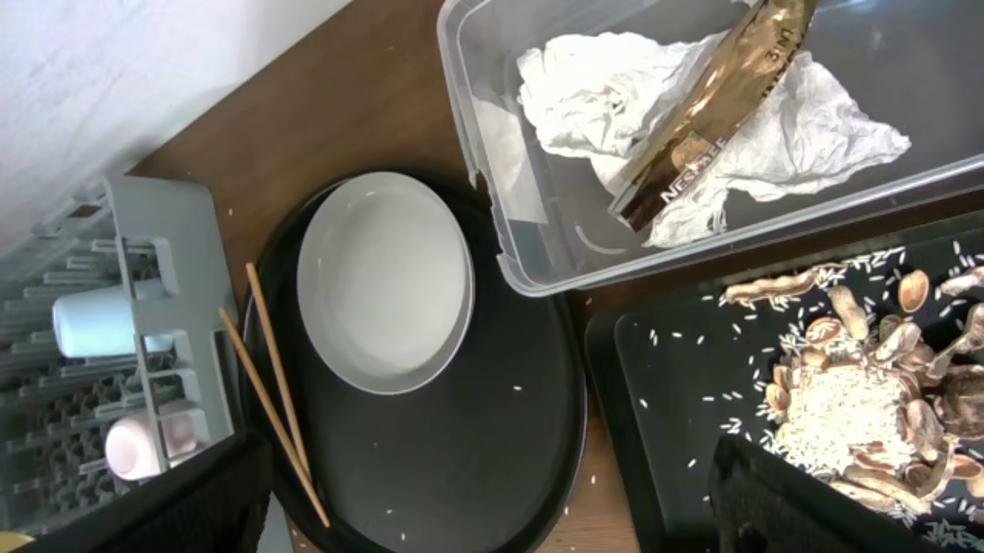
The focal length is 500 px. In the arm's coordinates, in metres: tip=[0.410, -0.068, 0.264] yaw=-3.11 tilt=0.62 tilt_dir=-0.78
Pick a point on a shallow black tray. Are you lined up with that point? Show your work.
Shallow black tray: pixel (664, 375)
Spot straight below the gripper: (666, 333)
Offset right in the image ~ -0.001 m
Offset up in the image ~ -0.029 m
Image right, in the arm's axes = (cos(yaw), sin(yaw)) = (cos(-3.11), sin(-3.11)) = (-1.000, -0.032)
Image up, in the arm's axes = (-sin(yaw), cos(yaw)) = (0.032, -1.000)
Move = offset right * image right + offset up * image up = -0.001 * (-1.000, -0.032) + (-0.029) * (0.032, -1.000) = (0.000, 0.029) m
Goal = tip + move = (0.410, -0.068) + (0.000, 0.029) = (0.410, -0.039) m
Distance to move = sqrt(0.000**2 + 0.029**2) = 0.029 m
Lined up (within 0.02 m)? 0.029 >= 0.02, so no
